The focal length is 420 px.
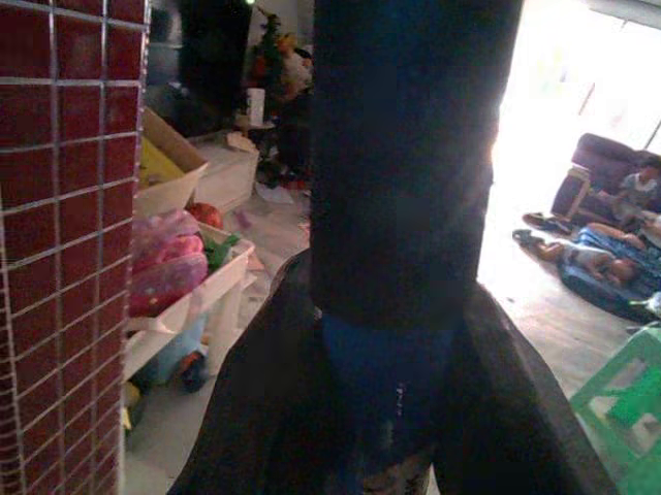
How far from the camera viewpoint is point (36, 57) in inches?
11.29

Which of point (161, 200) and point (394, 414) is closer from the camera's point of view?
point (394, 414)

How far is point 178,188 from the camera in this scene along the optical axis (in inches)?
35.47

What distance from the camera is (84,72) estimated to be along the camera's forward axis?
0.328 meters

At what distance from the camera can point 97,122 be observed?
0.360m

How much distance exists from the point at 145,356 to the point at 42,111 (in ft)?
1.720

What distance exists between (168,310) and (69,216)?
423mm

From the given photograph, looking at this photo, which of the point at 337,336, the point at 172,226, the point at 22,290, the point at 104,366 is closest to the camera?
the point at 337,336

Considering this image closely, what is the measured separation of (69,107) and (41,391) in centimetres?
27.6

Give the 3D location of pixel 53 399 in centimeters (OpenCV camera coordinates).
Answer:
(-28.5, 16.1, 43.4)

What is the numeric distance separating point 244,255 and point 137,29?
25.94 inches

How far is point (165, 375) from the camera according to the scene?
1046 mm

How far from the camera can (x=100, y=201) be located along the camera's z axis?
0.399 m

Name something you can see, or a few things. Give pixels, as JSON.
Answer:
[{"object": "grip", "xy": [408, 155]}]

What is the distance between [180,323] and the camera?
0.794 metres

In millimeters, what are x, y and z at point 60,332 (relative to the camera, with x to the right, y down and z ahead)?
(-261, 87, 408)

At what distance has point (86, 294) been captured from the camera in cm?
42.6

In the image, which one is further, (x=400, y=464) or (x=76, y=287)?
(x=76, y=287)
